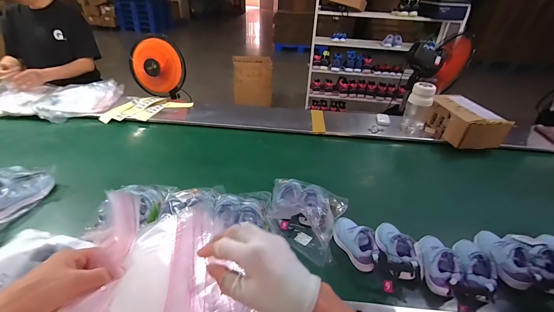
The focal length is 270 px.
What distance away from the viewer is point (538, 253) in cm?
64.8

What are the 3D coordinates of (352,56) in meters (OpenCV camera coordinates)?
(0.625, -0.825, 2.256)

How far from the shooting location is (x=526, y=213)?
1.245m

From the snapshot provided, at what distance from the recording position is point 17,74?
1.300m

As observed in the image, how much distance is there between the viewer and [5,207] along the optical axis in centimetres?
73.2

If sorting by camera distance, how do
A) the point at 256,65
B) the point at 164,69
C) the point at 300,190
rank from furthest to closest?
the point at 256,65
the point at 164,69
the point at 300,190

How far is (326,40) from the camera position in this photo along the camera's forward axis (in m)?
2.241

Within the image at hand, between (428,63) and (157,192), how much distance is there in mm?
1637

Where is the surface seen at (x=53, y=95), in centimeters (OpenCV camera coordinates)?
(-103.6, -28.0, 126.2)

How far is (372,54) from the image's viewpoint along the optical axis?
221.5 centimetres

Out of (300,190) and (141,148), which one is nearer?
(300,190)

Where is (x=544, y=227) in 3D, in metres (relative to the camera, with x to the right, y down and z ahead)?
(1.198, 0.318, 1.220)

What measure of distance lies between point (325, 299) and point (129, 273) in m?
0.329

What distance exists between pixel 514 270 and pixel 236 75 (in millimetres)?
2486

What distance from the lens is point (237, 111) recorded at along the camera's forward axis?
1378 millimetres

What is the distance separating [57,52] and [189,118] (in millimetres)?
826

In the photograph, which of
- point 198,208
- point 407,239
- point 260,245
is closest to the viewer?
point 260,245

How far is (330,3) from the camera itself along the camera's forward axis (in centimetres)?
210.0

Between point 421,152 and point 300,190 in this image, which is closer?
point 300,190

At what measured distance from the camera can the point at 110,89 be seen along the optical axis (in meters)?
1.345

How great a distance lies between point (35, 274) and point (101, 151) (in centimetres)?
90.8

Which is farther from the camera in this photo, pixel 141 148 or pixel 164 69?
pixel 164 69

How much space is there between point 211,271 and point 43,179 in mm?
783
